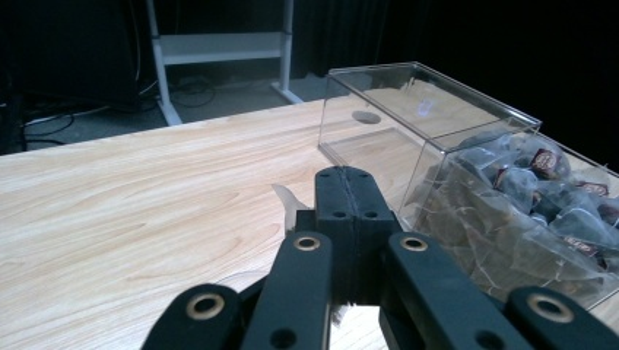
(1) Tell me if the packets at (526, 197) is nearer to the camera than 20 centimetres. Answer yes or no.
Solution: no
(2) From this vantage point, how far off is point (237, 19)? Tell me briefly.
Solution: That's 183.7 centimetres.
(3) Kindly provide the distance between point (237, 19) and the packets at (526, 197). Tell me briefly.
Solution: Close to 192.5 centimetres.
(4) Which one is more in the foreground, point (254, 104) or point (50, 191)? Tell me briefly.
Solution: Point (50, 191) is closer.
